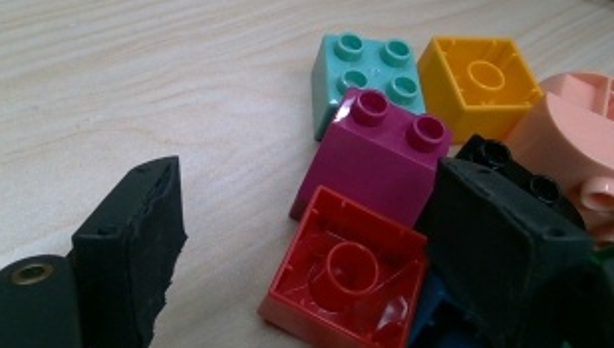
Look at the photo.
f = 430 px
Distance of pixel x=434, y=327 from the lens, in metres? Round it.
0.10 m, roughly.

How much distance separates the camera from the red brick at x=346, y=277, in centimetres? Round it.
Depth: 11 cm.

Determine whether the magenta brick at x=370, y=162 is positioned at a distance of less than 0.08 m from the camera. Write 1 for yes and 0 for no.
0

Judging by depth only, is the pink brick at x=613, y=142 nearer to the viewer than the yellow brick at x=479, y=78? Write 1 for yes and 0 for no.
1

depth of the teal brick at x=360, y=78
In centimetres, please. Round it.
Around 14 cm.

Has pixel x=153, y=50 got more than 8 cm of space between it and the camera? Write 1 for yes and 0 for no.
1

